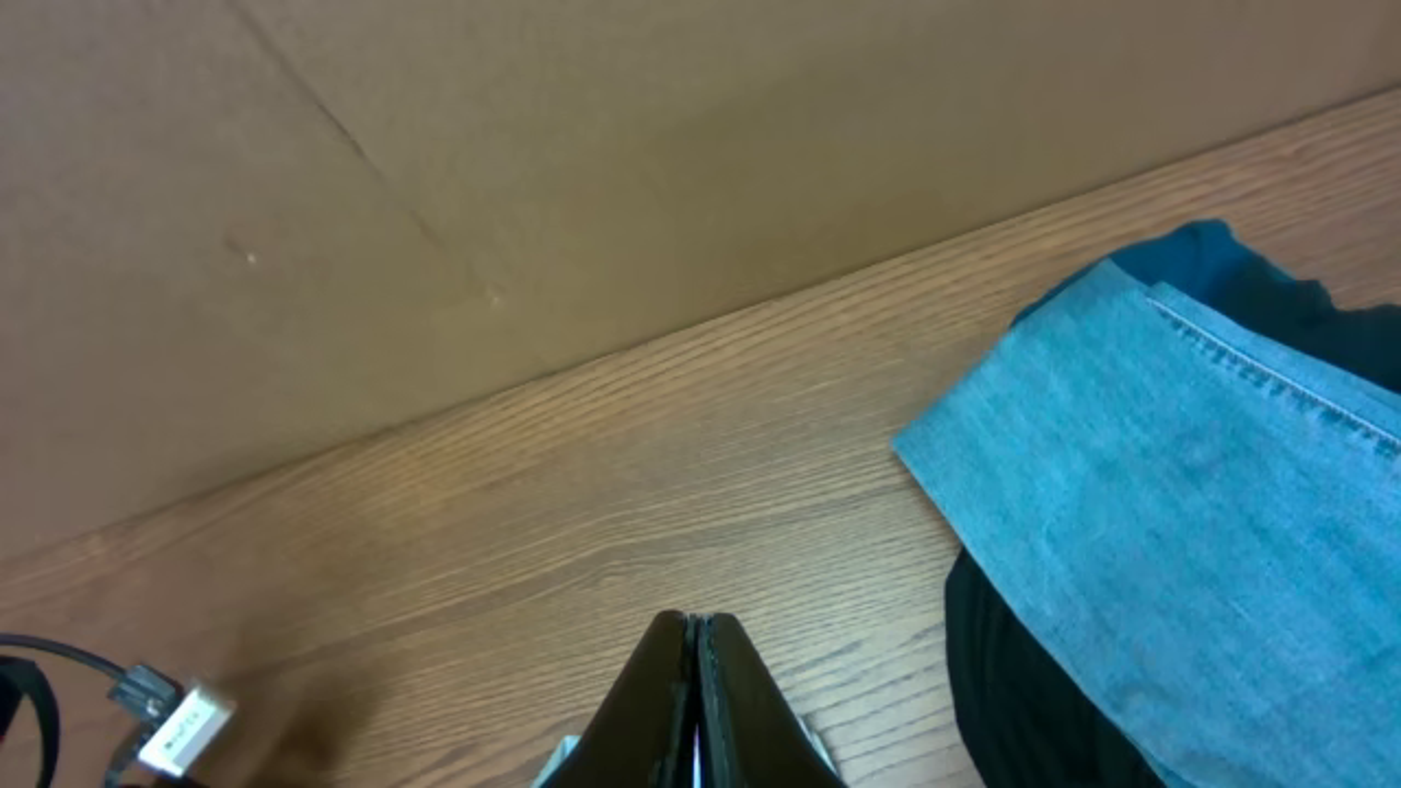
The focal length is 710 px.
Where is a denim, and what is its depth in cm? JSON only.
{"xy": [1150, 460], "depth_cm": 38.4}
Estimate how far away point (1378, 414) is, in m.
0.346
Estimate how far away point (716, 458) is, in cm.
50.6
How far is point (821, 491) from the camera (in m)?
0.475
